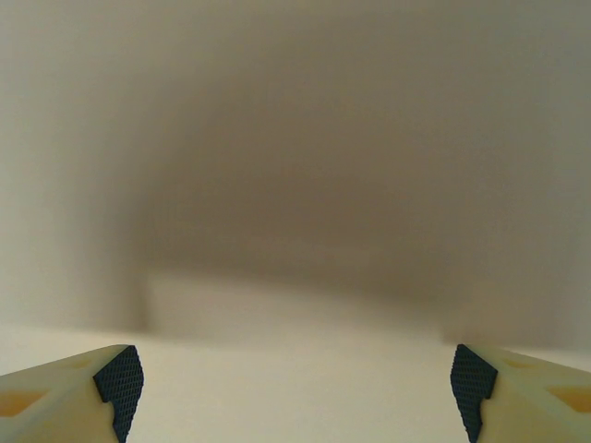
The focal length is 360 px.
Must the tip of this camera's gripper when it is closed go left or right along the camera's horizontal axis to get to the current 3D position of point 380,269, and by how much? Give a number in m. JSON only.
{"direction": "right", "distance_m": 0.022}

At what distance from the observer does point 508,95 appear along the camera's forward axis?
0.08 metres

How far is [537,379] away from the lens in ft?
0.23

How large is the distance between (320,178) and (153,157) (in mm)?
42

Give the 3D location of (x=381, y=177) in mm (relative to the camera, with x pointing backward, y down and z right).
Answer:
(-90, -12, 21)

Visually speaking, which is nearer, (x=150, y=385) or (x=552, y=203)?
(x=552, y=203)

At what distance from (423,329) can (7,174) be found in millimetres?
118

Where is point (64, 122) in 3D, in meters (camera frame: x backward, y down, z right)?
(-0.089, -0.026, -0.057)

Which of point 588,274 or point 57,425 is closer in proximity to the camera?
point 57,425

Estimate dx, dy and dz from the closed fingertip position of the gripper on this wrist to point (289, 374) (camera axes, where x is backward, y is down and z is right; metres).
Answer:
(-0.013, 0.008, -0.002)

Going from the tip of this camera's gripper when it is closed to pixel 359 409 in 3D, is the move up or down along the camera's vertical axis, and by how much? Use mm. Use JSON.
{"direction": "down", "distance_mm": 20}

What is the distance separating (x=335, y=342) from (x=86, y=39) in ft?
0.33

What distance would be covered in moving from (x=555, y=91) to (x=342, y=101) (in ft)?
0.16

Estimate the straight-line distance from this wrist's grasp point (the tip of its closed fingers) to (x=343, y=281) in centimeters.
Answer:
2.4

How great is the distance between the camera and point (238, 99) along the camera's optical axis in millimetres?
86

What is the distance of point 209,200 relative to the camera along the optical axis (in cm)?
9.3

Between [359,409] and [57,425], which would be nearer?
[57,425]

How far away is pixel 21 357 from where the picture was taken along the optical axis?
0.11 m

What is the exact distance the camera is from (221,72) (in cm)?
8.4

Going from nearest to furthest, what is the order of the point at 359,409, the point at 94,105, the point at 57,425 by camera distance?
1. the point at 57,425
2. the point at 94,105
3. the point at 359,409

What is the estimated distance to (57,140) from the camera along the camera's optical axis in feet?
0.30

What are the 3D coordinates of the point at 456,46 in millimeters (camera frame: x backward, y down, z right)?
(-81, -40, 36)

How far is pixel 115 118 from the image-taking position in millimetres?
88

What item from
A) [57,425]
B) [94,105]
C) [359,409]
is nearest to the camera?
[57,425]

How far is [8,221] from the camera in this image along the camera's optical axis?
9.7 cm

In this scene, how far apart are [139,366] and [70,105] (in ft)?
0.22

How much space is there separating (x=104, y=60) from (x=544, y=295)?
0.13 meters
